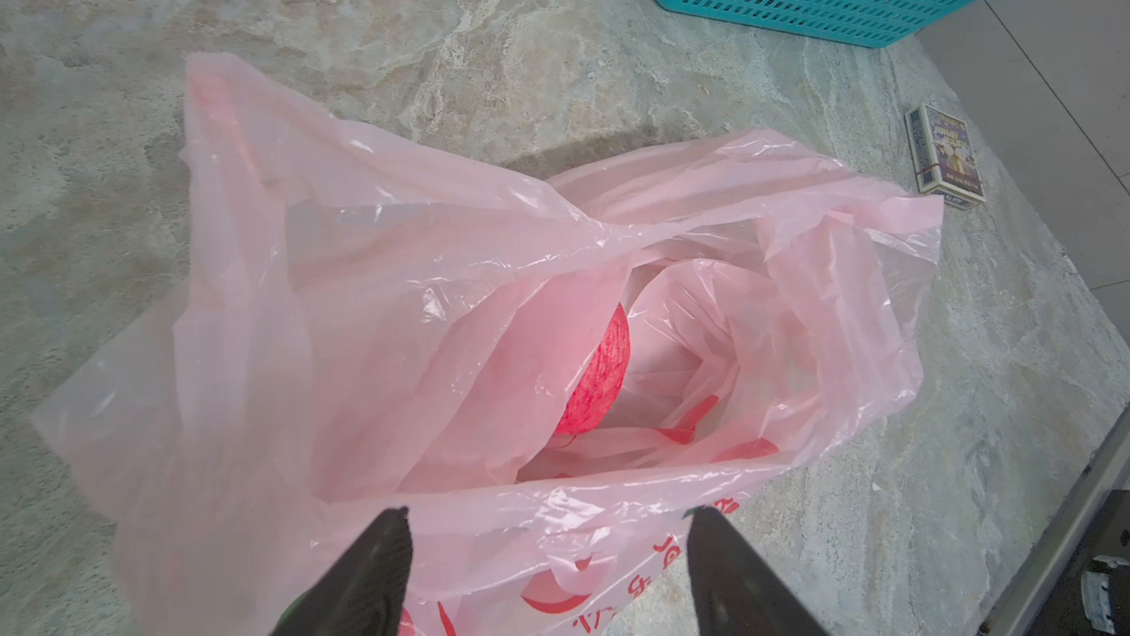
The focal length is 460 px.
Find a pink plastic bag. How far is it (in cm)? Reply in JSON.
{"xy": [795, 273], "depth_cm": 23.2}
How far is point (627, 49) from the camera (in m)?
0.359
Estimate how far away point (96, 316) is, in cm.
20.3
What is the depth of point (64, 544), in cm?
17.7
